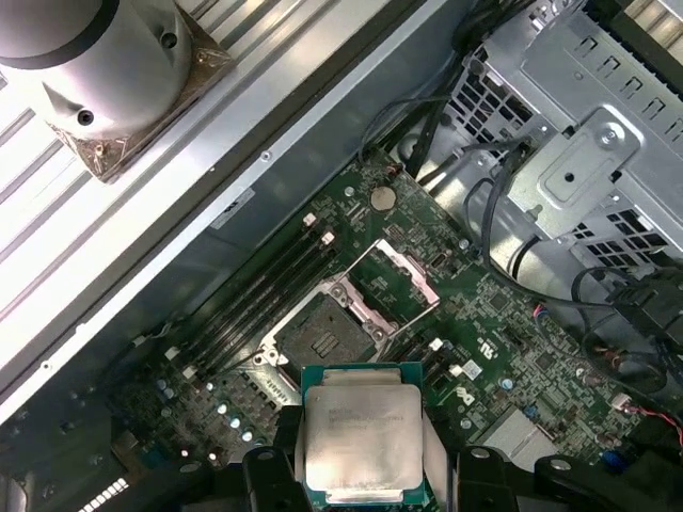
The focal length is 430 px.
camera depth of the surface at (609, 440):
12.7 inches
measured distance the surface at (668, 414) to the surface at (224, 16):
19.0 inches
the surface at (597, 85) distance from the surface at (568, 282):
6.2 inches
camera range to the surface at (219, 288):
13.4 inches
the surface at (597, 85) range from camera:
10.3 inches
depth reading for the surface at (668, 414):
11.9 inches
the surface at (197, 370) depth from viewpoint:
12.7 inches
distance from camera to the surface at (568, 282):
13.7 inches
